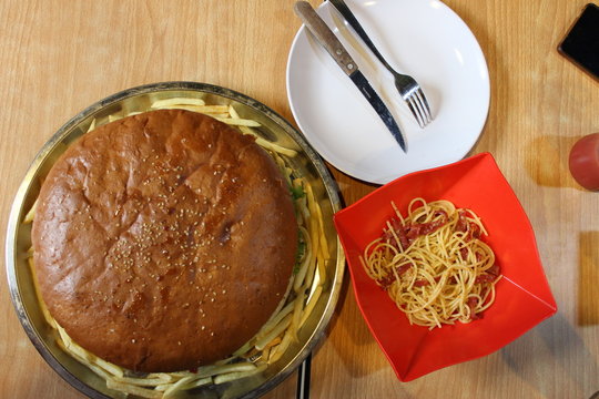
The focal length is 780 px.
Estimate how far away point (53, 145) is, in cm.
90.7
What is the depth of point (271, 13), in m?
1.003
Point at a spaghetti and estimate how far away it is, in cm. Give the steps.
Location: (434, 264)
Edge pixels: (386, 225), (488, 306)
Apparent size = √((488 − 386)² + (306 − 225)²) = 130 px
Physical size ≈ 15.2 cm
Depth = focal length × physical size ÷ apparent size = 780 × 15.2 ÷ 130 = 91.2 cm
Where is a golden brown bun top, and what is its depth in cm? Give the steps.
Location: (163, 241)
Edge pixels: (46, 300), (283, 178)
Apparent size = √((283 − 46)² + (300 − 178)²) = 267 px
Physical size ≈ 28.0 cm
Depth = focal length × physical size ÷ apparent size = 780 × 28.0 ÷ 267 = 81.8 cm
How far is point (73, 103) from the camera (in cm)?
96.8
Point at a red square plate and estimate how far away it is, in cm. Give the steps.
Location: (501, 237)
Edge pixels: (450, 164), (450, 364)
Apparent size = 364 − 164 = 200 px
Physical size ≈ 22.7 cm
Depth = focal length × physical size ÷ apparent size = 780 × 22.7 ÷ 200 = 88.5 cm
